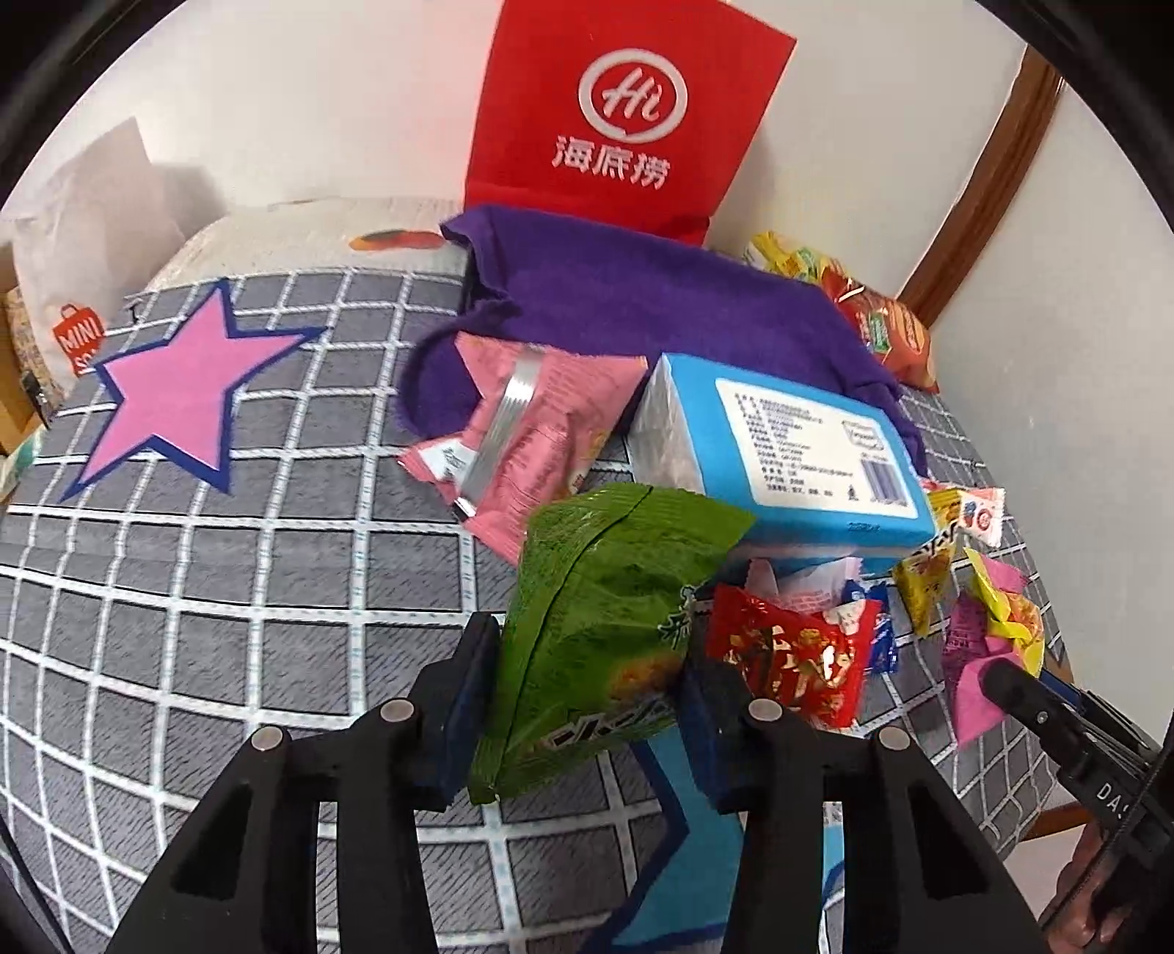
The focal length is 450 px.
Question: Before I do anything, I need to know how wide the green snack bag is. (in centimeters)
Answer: 4.0

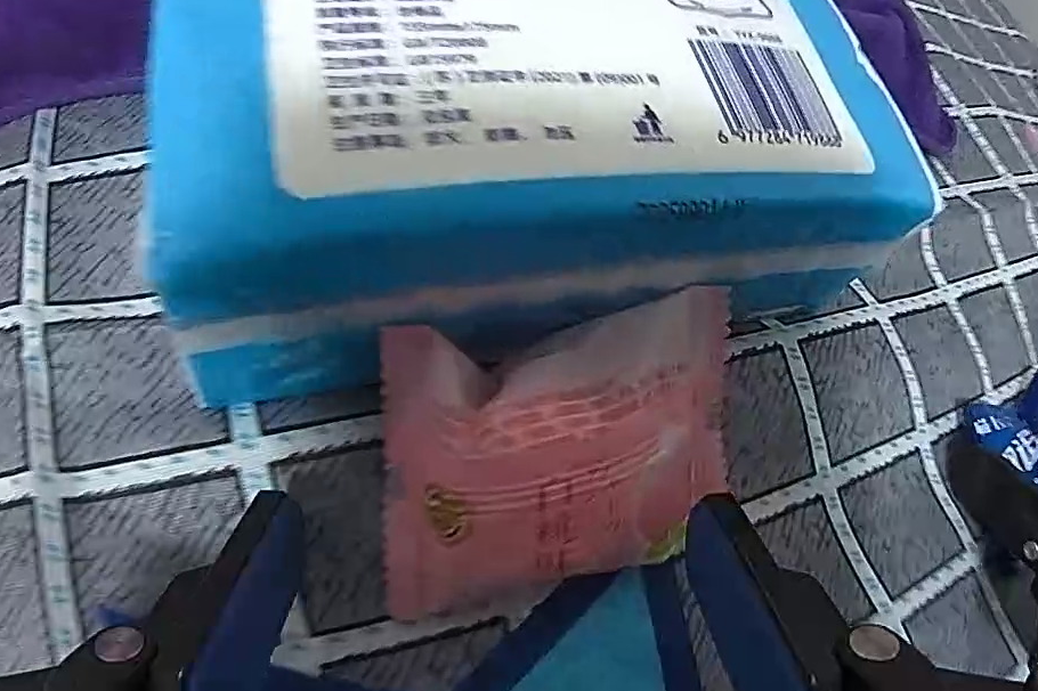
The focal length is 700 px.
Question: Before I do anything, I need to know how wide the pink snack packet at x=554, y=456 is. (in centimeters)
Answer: 4.4

